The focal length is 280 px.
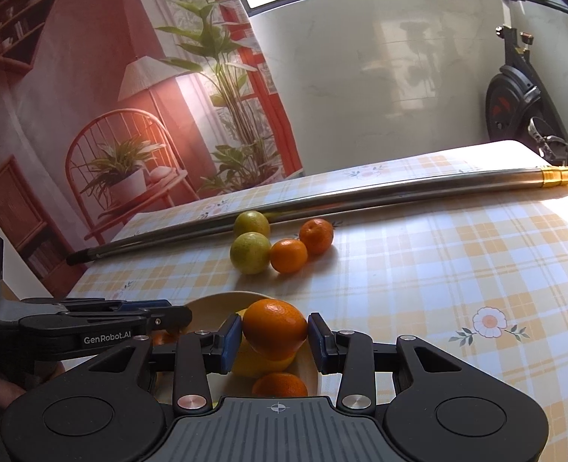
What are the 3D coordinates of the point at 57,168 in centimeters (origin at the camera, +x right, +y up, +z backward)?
(-78.4, 24.0, -72.4)

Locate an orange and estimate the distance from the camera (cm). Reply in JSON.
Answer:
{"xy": [275, 327], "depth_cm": 12.3}

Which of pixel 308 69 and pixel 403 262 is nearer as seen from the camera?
pixel 403 262

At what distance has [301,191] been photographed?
458 millimetres

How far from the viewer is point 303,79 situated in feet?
4.024

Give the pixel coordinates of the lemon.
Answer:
[261,363]

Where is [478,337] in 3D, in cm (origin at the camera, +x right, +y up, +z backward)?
(15.2, -7.8, -16.7)

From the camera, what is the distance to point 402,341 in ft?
0.276

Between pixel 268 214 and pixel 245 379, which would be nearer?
pixel 245 379

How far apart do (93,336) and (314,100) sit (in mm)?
1382

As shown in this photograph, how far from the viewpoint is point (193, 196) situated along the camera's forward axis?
3.488 ft

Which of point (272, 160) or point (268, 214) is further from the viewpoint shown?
point (272, 160)

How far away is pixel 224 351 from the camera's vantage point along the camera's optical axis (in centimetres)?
9.3

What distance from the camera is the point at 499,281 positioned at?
196 millimetres

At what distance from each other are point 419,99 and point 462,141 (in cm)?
33.3

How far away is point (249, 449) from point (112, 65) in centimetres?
109.4

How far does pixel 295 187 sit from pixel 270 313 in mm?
369

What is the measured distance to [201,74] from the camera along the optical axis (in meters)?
0.918

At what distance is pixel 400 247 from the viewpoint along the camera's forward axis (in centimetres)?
27.8
